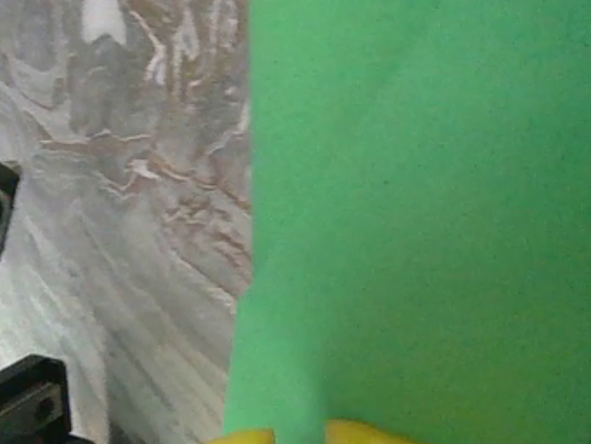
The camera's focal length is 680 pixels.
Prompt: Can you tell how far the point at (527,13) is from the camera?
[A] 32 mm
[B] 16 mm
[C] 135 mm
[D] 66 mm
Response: [D]

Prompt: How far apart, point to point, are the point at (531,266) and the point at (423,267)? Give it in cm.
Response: 1.4 cm.

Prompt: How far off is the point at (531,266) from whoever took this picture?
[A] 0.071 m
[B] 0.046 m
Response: [A]

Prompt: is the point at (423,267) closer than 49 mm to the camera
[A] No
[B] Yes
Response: [A]

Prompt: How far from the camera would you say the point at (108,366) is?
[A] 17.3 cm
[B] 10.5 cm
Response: [A]

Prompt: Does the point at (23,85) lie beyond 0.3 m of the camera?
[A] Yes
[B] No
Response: [B]

